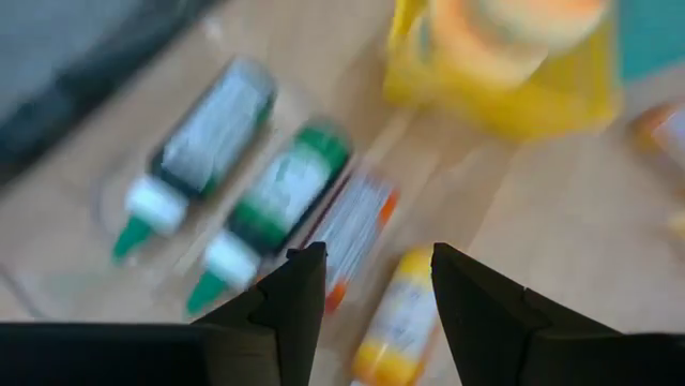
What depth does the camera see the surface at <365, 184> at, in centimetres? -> 19.6 centimeters
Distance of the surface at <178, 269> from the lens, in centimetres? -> 19.6 centimeters
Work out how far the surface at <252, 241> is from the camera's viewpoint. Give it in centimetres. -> 17.7 centimeters
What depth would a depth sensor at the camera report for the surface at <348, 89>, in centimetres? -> 25.1 centimeters
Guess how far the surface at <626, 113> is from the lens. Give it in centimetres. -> 30.9 centimeters
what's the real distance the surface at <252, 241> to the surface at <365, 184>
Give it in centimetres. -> 6.9 centimeters
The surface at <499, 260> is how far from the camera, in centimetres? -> 24.4 centimeters
